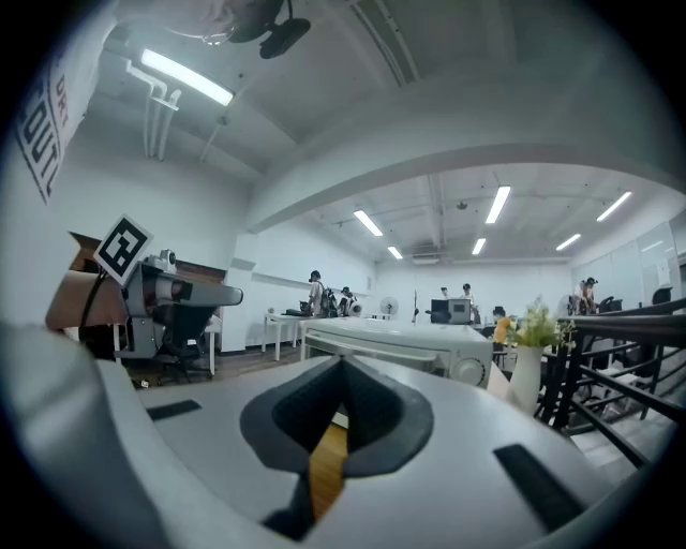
- camera-to-surface at (332, 235) minus camera-to-surface at (375, 197), in feet?
- About 3.8ft.
- What margin of depth does the surface at (328, 210) have over the surface at (221, 303), in feet?
- About 11.9ft.
- Need to know the nearer one: the surface at (458, 290) or the surface at (229, 144).
- The surface at (229, 144).
- Find the depth of the surface at (371, 184). (in feet)
- About 4.4ft.
